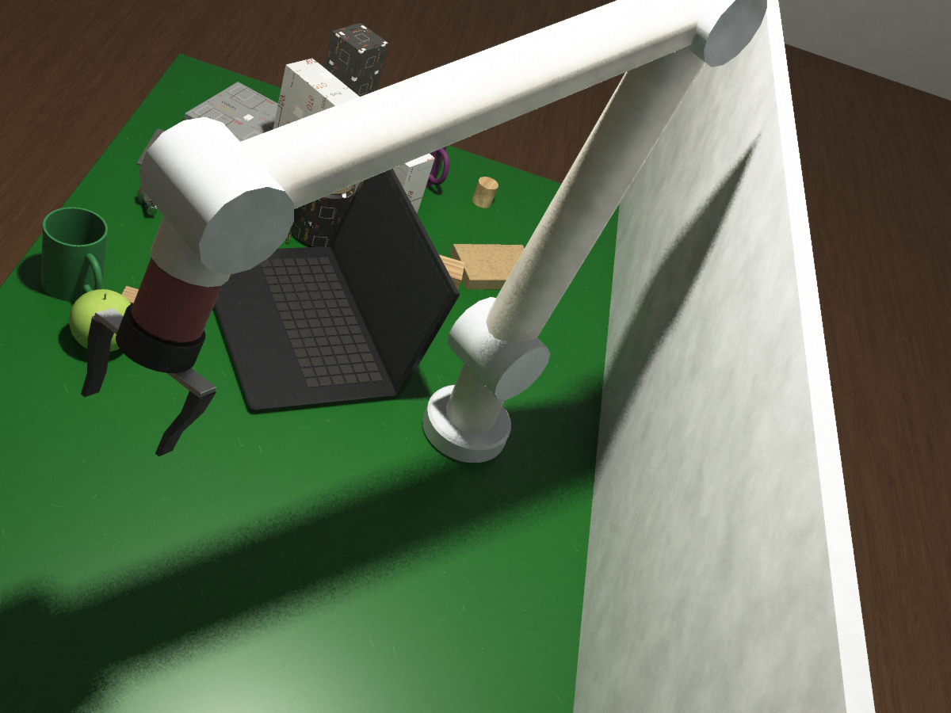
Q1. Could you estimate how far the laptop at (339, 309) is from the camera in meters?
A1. 1.66 m.

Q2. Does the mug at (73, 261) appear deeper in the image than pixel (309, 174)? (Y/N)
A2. Y.

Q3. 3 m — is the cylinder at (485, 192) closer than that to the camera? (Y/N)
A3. Y.

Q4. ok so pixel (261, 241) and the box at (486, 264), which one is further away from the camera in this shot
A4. The box at (486, 264).

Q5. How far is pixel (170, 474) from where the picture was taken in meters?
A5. 1.38 m.

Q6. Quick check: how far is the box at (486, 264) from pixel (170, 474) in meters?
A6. 0.67 m.

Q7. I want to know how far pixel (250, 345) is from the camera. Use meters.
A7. 1.56 m.

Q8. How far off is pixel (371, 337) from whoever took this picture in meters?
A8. 1.64 m.

